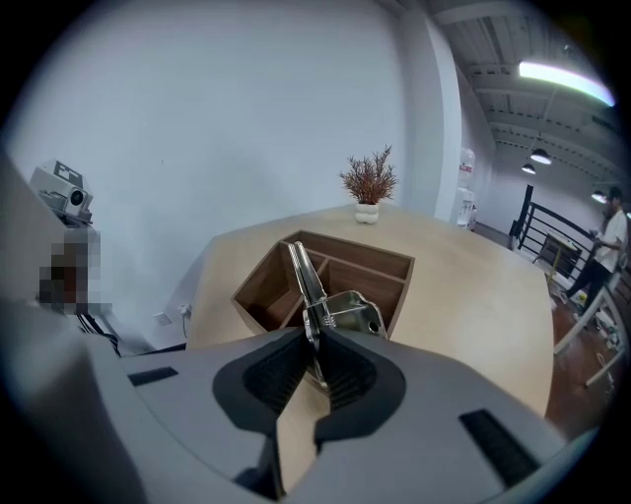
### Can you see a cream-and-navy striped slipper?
no

